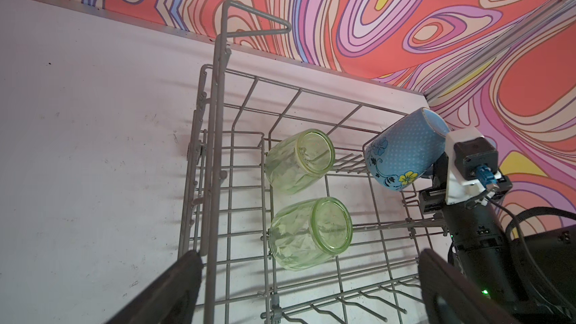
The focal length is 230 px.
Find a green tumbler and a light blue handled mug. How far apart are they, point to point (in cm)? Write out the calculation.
Green tumbler: pixel (311, 227), depth ≈ 25.9 cm
Light blue handled mug: pixel (406, 149), depth ≈ 30.8 cm
Offset in the image plane ≈ 15.2 cm
Depth offset = 30.8 − 25.9 = 4.9 cm
Straight-line distance = √(offset in the image plane² + depth offset²) = √(15.2² + 4.9²) = 16.0 cm
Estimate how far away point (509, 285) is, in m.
0.233
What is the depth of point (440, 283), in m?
0.080
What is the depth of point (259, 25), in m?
0.510
